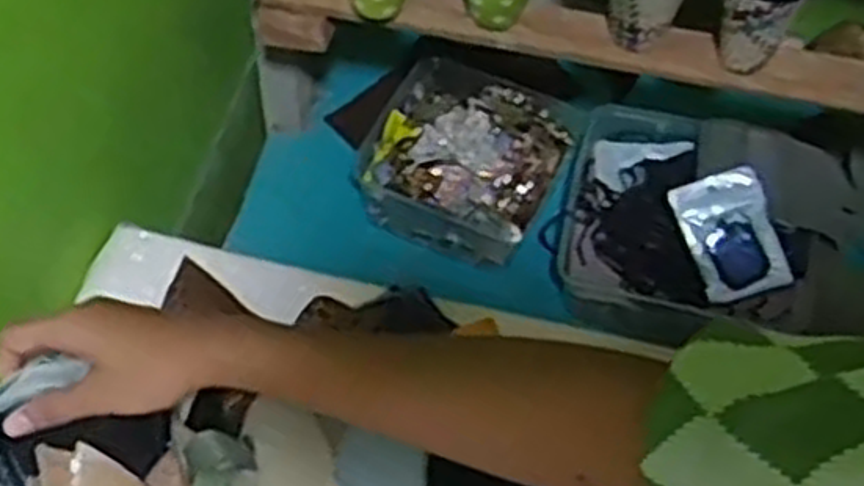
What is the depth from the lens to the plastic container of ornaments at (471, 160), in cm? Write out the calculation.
Edge pixels: (370, 129), (548, 197)
True span across the view ≈ 16.8 cm
Apparent span = √((548 - 370)² + (197 - 129)²) = 191 px
Focal length ≈ 1100 px
Depth = focal length × true span / apparent span = 1100 × 16.8 / 191 = 96.8 cm
